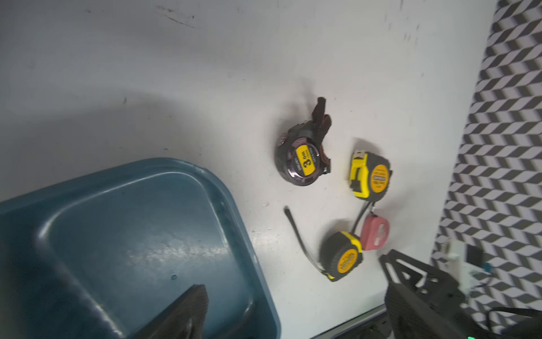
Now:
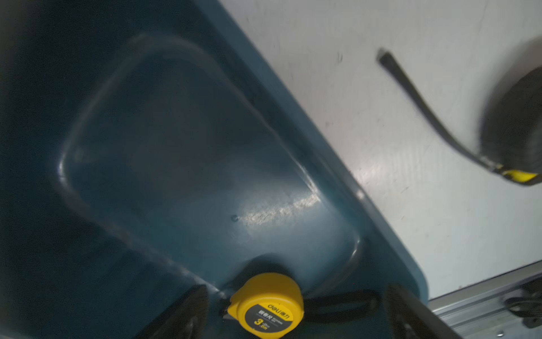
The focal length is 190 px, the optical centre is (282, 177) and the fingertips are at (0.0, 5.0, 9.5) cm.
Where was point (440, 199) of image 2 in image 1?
[298, 282]
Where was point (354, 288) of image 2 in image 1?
[241, 337]
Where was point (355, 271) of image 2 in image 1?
[244, 324]
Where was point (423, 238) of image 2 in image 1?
[287, 304]
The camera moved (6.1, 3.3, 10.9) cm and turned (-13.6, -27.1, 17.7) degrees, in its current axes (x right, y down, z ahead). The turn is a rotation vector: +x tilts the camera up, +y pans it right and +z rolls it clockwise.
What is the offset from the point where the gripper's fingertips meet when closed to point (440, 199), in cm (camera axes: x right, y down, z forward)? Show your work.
In image 1: (298, 282)
Lens distortion: small, but non-square pixels can throw off triangulation
Depth by eye ≈ 17.0 cm
Right of the camera ≈ 14.1 cm
Down from the camera ≈ 1.7 cm
From the fingertips = (right, down, depth) - fingertips = (14.1, 1.7, 17.0) - (0.0, 5.0, 9.5) = (14.1, -3.3, 7.5) cm
Would closing now pinch that exact spot? no
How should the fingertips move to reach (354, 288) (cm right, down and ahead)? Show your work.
In image 1: (241, 337)
Lens distortion: small, but non-square pixels can throw off triangulation
Depth by eye ≈ 17.2 cm
Right of the camera ≈ 6.5 cm
Down from the camera ≈ 9.3 cm
From the fingertips = (right, down, depth) - fingertips = (6.5, 9.3, 17.2) - (0.0, 5.0, 9.5) = (6.5, 4.3, 7.7) cm
Would closing now pinch that exact spot? no
